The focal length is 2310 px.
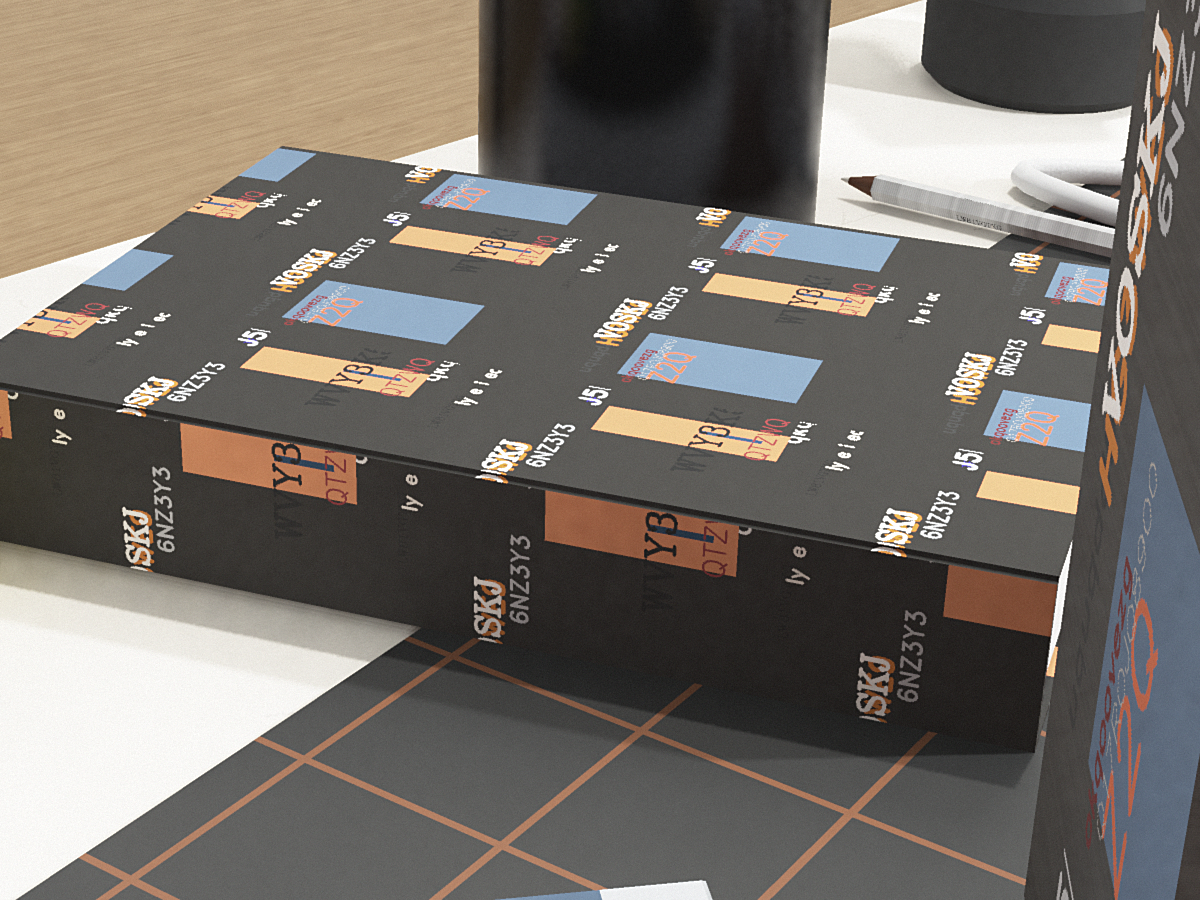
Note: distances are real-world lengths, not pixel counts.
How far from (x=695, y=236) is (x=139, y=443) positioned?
13.7cm

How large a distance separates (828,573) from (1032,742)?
0.142 feet

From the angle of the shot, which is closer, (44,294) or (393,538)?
(393,538)

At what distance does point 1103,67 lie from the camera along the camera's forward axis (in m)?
0.68

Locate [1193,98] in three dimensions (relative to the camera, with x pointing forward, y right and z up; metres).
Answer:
(0.248, 0.064, 0.038)

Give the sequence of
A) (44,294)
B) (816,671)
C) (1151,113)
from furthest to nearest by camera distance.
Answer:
(44,294) → (816,671) → (1151,113)

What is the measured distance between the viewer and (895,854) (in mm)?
351

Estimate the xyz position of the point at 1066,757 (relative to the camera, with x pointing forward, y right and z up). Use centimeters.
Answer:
(30.9, 6.2, -4.1)

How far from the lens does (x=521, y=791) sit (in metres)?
0.36

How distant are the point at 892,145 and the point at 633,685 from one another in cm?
30.0

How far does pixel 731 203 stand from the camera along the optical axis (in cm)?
54.9

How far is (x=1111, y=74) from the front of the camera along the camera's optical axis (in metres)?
0.68

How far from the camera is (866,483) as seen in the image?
390 mm

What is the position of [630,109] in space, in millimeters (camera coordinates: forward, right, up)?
(535, 7, 79)

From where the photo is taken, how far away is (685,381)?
1.394ft

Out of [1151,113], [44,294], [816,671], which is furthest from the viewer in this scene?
[44,294]

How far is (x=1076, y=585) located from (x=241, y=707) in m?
0.15

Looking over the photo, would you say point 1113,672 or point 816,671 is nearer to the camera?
point 1113,672

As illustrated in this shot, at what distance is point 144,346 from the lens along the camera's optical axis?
432 millimetres

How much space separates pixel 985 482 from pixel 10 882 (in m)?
0.17

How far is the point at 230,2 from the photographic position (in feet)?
12.95

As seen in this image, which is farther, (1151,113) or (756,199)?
(756,199)

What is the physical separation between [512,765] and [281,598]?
6.7 centimetres
